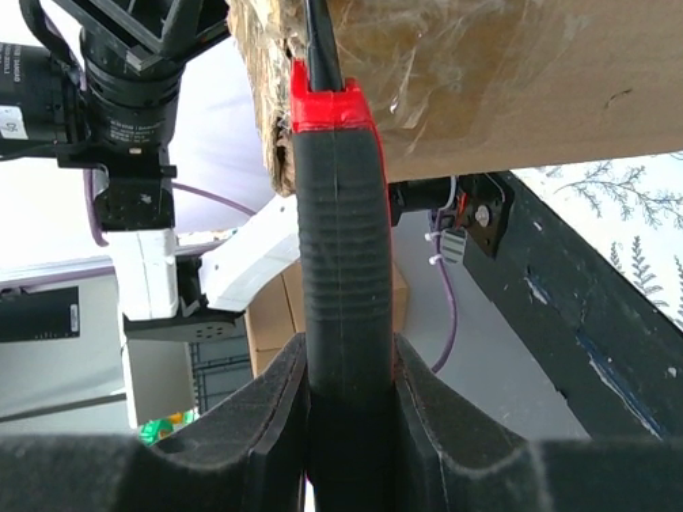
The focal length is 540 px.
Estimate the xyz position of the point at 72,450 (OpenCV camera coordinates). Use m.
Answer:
(-0.017, 0.012, 0.033)

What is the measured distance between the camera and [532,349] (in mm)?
435

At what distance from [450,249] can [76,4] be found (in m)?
0.406

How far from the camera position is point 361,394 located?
0.330 feet

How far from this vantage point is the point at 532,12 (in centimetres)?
11.3

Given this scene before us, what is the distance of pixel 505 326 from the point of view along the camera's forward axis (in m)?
0.474

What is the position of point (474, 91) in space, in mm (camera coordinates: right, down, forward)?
(32, -40, 130)

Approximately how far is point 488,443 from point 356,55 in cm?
8.0

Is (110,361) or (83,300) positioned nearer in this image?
(83,300)

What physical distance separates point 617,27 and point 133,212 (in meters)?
0.378

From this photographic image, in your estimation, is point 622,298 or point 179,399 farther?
point 179,399

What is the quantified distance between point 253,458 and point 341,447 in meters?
0.041

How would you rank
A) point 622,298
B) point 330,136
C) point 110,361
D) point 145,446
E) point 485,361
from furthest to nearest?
point 110,361 > point 485,361 > point 622,298 > point 330,136 > point 145,446

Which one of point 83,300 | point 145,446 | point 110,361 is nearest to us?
point 145,446

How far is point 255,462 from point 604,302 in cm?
33.3

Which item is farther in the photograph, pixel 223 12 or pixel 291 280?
pixel 291 280

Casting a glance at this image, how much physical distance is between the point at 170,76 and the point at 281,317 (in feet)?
1.344

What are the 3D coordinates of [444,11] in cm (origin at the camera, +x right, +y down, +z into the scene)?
(2.1, -4.9, 10.8)

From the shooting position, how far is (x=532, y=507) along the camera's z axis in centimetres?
3.7

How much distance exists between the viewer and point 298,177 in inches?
3.72

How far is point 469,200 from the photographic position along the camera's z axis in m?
0.510

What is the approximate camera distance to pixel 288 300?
2.294 feet

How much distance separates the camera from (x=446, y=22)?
11.0cm
